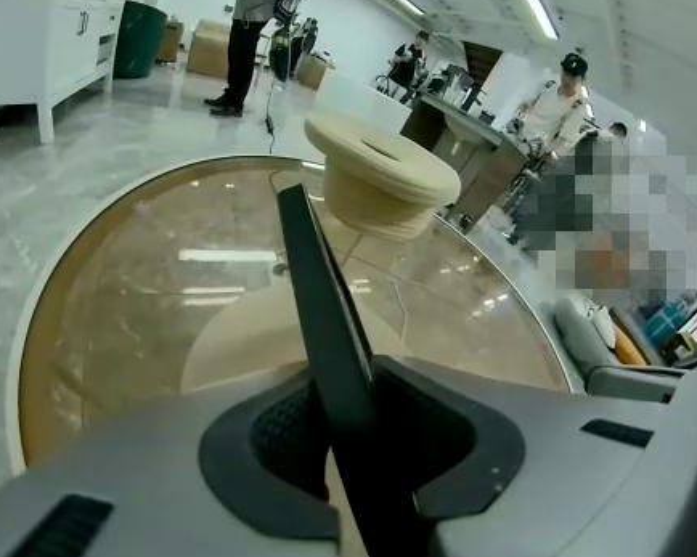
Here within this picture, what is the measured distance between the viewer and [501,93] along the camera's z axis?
135.65 inches

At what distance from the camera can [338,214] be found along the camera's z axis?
0.286 m

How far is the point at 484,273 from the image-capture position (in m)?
0.440

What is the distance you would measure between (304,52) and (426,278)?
539.4 centimetres

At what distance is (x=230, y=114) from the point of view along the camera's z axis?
5.087ft

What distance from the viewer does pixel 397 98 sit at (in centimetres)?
283.7

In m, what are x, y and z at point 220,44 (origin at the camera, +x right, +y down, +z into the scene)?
(-1.558, -2.707, 1.847)

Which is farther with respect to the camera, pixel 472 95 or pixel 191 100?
pixel 191 100

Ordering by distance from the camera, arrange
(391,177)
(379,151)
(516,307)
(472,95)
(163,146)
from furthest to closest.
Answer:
(472,95)
(163,146)
(516,307)
(379,151)
(391,177)

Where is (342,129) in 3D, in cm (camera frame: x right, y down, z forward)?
(-0.7, -18.0, 25.8)

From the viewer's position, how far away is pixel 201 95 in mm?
1599

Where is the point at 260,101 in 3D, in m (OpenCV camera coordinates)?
(-0.968, -1.881, 2.101)

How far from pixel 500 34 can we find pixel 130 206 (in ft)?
19.750

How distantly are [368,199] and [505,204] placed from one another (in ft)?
15.125

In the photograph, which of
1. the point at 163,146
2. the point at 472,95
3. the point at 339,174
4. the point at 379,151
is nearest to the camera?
the point at 339,174

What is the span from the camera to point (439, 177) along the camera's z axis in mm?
247

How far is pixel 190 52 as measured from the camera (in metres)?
1.773

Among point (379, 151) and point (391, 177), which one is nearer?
point (391, 177)

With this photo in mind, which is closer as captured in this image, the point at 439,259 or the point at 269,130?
the point at 439,259

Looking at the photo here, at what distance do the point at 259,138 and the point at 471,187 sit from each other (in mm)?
1458

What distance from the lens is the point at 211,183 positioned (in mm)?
273

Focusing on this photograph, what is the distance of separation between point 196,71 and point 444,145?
3027 mm

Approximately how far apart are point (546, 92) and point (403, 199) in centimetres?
221.1
